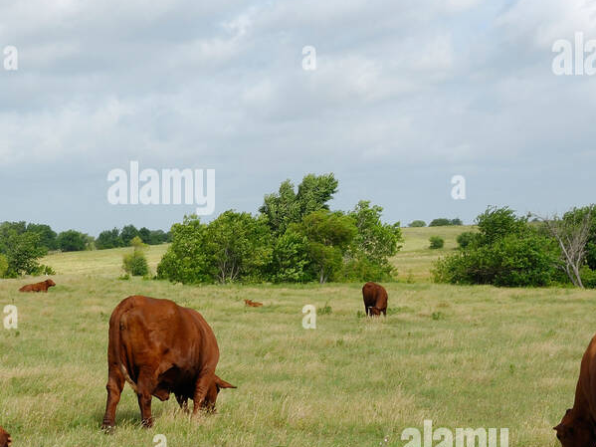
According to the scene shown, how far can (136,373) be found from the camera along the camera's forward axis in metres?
11.5

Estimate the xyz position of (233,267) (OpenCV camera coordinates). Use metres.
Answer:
(-5.83, 3.95, 75.57)

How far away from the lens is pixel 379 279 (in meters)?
72.3

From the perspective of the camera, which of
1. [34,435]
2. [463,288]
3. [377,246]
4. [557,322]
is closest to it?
[34,435]

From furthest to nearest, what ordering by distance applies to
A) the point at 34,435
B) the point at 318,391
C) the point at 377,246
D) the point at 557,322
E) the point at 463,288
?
the point at 377,246 → the point at 463,288 → the point at 557,322 → the point at 318,391 → the point at 34,435

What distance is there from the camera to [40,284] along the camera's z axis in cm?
4411

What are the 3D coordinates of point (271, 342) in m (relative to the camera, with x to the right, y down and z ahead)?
(-0.74, 3.21, 22.75)

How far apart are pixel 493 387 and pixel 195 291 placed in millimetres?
29293

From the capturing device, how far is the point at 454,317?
32.4 meters

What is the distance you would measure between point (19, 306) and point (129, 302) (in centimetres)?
2392

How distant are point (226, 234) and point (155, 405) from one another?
61.7 meters

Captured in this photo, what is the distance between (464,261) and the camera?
73.3 metres

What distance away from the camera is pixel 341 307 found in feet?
126

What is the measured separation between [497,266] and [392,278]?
8.98 meters

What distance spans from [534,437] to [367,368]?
6886 mm

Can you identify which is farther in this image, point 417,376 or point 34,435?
point 417,376

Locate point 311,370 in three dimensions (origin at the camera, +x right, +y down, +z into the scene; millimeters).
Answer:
(264, 3082, 17830)

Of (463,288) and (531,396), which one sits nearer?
(531,396)

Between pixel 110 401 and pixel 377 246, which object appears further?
pixel 377 246

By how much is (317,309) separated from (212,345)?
902 inches

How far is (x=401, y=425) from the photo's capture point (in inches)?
495

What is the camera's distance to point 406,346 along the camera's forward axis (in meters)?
23.2

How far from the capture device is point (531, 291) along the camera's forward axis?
47034mm
